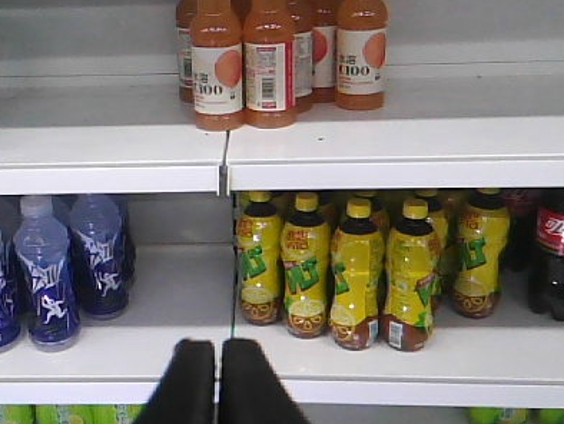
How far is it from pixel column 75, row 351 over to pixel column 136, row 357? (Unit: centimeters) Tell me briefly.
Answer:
I get 8.8 centimeters.
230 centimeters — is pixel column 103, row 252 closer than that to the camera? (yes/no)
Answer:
yes
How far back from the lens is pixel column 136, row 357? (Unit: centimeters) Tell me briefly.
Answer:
Its depth is about 94.1 centimeters.
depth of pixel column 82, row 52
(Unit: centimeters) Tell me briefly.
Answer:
Around 106.3 centimeters.
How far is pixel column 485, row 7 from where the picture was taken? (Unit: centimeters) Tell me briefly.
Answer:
Estimated at 105.2 centimeters.
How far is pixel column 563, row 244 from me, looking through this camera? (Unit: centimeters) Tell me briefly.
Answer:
Looks like 97.3 centimeters.
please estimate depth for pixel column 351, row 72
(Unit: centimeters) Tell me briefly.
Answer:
I'd say 92.7 centimeters.
